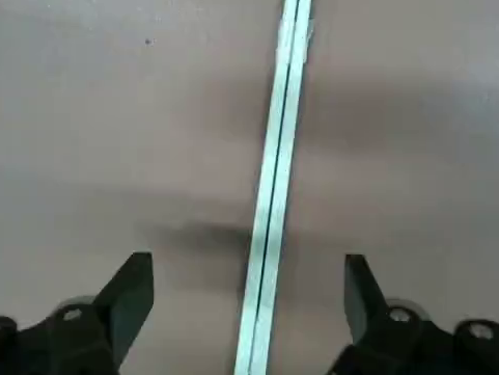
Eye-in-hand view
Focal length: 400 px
How far is the chopsticks located at column 279, row 162 beyond where the jaws currently end, along the gripper axis? Use cm.
3.5 centimeters
In end-effector terms, how much left/right and up/down until the tool tip points at the chopsticks located at column 279, row 162? Use cm.
right: 1.1 centimeters, then up: 3.4 centimeters
